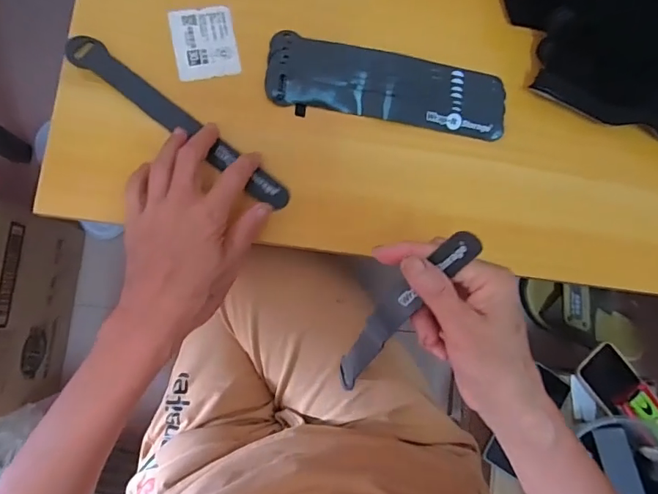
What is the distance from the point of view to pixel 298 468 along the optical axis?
35.0cm

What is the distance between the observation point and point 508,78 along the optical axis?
1.372 ft

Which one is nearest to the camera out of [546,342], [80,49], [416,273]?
[416,273]

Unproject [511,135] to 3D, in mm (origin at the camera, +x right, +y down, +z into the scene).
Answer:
(159, -97, 409)

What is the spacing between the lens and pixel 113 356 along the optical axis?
0.918 feet

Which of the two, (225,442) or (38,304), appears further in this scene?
(38,304)

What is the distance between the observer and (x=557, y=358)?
0.878 metres

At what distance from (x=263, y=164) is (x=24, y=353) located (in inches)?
20.50

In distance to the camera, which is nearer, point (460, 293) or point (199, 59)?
point (460, 293)

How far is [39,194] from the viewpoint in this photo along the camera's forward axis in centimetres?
34.8

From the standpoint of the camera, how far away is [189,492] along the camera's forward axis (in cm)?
37.1

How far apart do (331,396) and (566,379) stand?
1.579 ft

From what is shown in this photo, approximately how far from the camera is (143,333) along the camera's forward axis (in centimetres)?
27.9

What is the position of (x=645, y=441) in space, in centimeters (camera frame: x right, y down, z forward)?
(46.9, 28.8, 69.5)

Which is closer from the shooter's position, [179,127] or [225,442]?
[179,127]

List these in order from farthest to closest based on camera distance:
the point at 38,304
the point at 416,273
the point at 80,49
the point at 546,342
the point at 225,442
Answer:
the point at 546,342 > the point at 38,304 > the point at 225,442 > the point at 80,49 > the point at 416,273

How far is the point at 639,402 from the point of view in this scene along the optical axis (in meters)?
0.692

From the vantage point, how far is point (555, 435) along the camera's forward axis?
275 millimetres

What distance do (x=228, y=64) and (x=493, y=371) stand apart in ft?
0.988

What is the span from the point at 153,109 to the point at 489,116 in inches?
10.80

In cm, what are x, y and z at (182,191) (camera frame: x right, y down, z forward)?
(-9.9, -3.7, 31.5)

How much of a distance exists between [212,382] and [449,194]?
10.69 inches

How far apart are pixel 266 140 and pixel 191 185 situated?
0.276 feet
